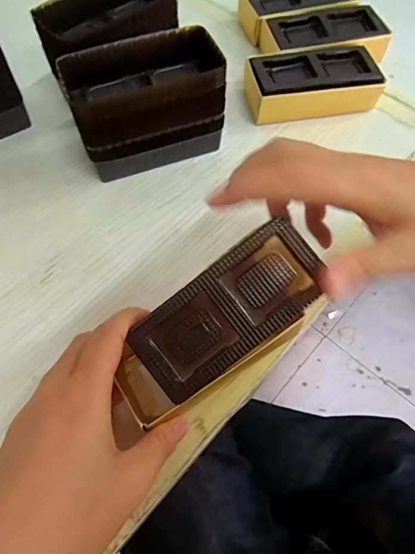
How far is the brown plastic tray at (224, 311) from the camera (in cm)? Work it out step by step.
Endpoints: (149, 373), (310, 247)
Physical size ~ 11.2 cm
Size in pixels = sqrt((310 - 149)**2 + (373 - 247)**2) = 204 px
Focal length ~ 390 px
Depth = focal length * physical size / size in pixels = 390 * 11.2 / 204 = 21.4 cm
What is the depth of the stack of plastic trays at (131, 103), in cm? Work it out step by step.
Endpoints: (69, 108), (226, 63)
Physical size ~ 13.0 cm
Size in pixels = sqrt((226 - 69)**2 + (108 - 63)**2) = 163 px
Depth = focal length * physical size / size in pixels = 390 * 13.0 / 163 = 31.1 cm
